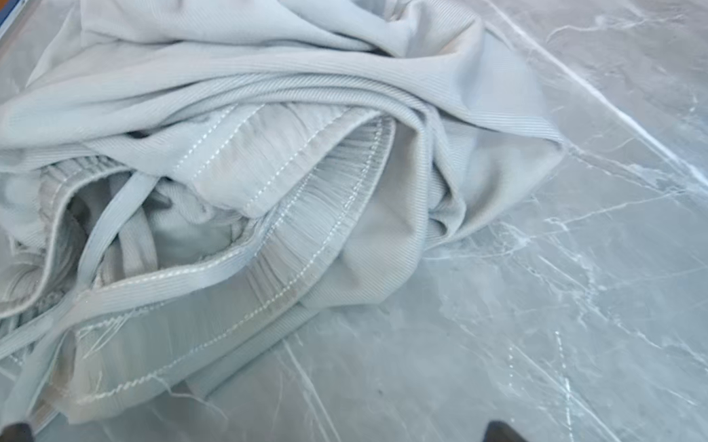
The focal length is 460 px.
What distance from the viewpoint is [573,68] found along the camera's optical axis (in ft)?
0.921

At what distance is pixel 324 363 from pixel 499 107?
11.6cm

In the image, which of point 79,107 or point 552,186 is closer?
point 79,107

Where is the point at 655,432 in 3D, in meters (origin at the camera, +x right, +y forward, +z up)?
(0.105, 0.196, -0.071)

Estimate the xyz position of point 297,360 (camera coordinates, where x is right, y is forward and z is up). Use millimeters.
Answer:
(-24, 186, -52)

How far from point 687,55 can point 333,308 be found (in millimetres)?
247

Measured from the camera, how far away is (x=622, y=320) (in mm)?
215

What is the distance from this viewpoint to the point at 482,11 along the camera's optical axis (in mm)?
297

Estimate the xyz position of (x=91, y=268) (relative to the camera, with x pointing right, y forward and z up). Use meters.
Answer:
(-0.098, 0.155, -0.017)

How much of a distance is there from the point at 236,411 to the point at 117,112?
4.46 inches

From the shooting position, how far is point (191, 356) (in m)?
0.171

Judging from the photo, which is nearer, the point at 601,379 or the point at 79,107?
the point at 79,107

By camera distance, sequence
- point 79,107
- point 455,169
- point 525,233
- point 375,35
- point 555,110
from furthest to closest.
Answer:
point 555,110, point 525,233, point 455,169, point 375,35, point 79,107

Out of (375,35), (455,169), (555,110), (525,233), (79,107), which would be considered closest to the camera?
(79,107)

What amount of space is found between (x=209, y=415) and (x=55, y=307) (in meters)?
0.071

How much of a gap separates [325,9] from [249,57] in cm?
3.1

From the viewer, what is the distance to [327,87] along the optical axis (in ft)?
0.498

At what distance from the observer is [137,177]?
6.00 inches

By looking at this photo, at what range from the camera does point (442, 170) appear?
184 millimetres

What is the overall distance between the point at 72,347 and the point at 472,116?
0.555 feet

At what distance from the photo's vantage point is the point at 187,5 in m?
0.141

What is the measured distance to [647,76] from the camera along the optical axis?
283 millimetres
